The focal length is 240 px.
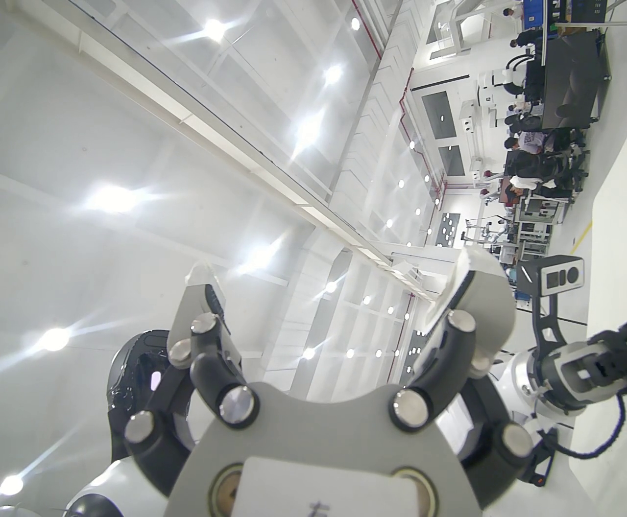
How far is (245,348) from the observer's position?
3.88 m

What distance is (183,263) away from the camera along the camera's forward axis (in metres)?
3.06

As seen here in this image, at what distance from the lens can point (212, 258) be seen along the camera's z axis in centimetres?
326.2

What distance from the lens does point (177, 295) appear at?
3010 millimetres

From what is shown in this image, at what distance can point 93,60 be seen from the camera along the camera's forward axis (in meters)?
1.78
